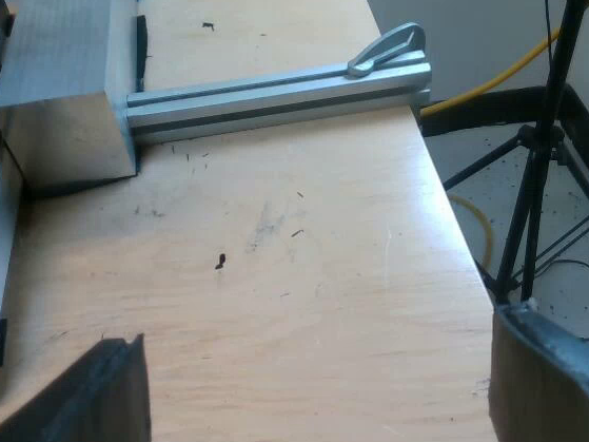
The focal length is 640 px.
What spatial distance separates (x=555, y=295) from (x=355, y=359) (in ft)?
3.349

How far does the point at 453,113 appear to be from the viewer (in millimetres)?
1617

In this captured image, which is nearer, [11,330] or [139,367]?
[139,367]

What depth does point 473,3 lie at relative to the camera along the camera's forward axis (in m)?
1.345

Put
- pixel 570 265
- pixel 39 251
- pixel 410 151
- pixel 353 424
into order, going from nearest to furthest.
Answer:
pixel 353 424, pixel 39 251, pixel 410 151, pixel 570 265

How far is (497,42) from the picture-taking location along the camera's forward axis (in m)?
1.425

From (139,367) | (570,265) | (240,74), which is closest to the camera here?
(139,367)

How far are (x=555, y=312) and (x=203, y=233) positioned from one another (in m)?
0.991

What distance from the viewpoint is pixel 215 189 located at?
18.77 inches

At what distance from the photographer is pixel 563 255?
4.381ft

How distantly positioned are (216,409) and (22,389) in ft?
0.382

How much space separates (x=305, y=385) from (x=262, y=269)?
0.089m

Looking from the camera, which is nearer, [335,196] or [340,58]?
[335,196]

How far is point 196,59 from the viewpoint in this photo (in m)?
0.595

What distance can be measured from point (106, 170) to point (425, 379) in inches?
10.80

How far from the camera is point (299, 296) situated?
1.328 ft

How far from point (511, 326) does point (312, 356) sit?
0.283 meters

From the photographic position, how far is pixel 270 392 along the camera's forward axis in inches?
14.25

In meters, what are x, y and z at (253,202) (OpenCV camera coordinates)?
(-0.030, -0.014, 0.465)

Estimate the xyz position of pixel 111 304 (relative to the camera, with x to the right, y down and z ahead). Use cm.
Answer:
(-11.7, 5.3, 41.4)

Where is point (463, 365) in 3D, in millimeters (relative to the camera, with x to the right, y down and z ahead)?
(95, 82, 364)

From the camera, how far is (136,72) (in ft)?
1.876

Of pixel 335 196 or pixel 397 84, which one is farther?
pixel 397 84
